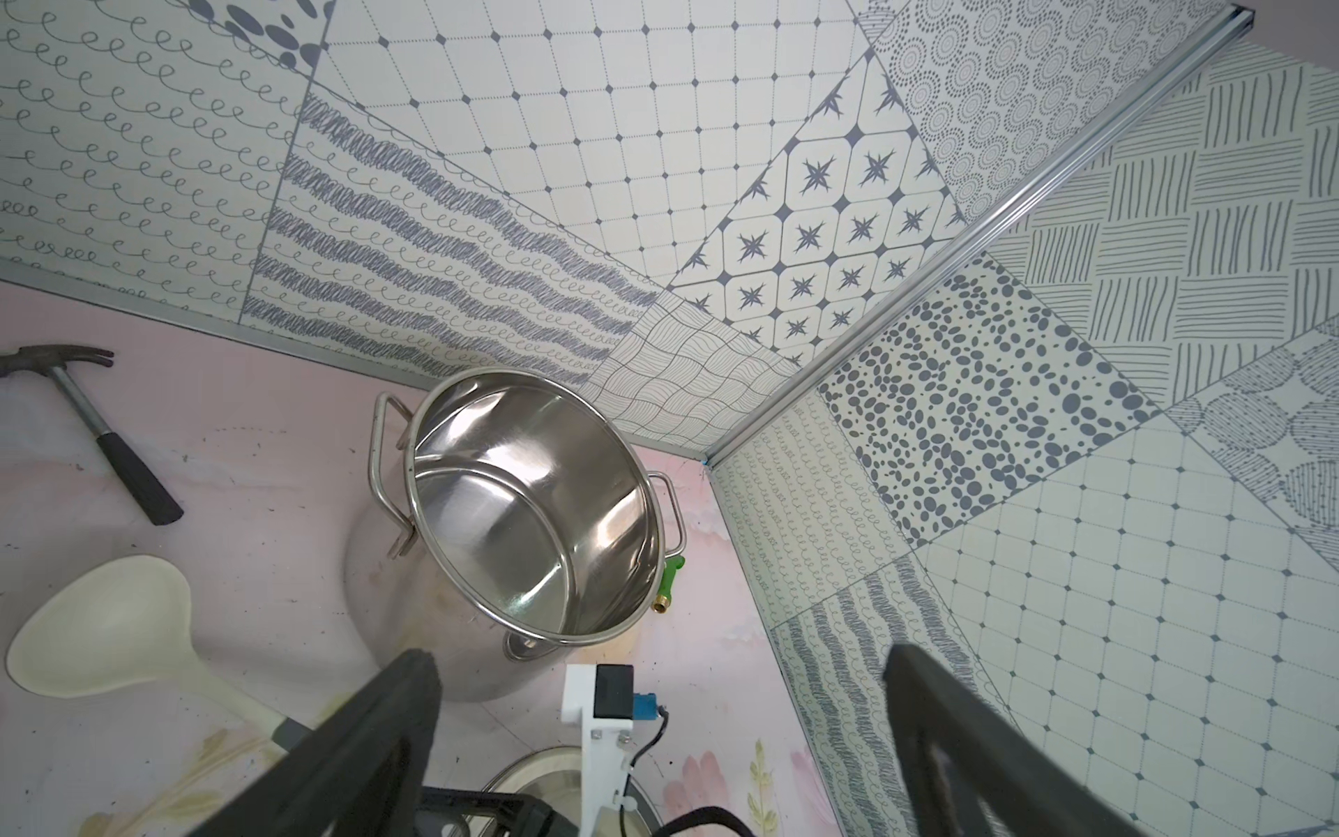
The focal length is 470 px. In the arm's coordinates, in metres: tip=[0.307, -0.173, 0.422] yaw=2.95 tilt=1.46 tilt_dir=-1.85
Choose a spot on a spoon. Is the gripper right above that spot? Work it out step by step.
Spoon: pixel (104, 637)
Spot straight below the gripper: below the picture
Error right in the picture ≈ -0.159 m
Error up in the picture ≈ 0.111 m
Picture right, in the arm's axes = (cos(yaw), sin(yaw)) = (cos(2.95), sin(2.95)) = (-0.982, 0.190)
Picture up, in the arm's axes = (-sin(yaw), cos(yaw)) = (-0.190, -0.982)
Move = error right · picture right + error up · picture up = -0.159 · (-0.982, 0.190) + 0.111 · (-0.190, -0.982) = (0.135, -0.139) m
New position = tip + move = (0.307, -0.173) + (0.135, -0.139) = (0.442, -0.312) m
Length of the move = √(0.135² + (-0.139)²) = 0.194 m
Lined up (within 0.02 m)? 0.194 ≥ 0.02, so no
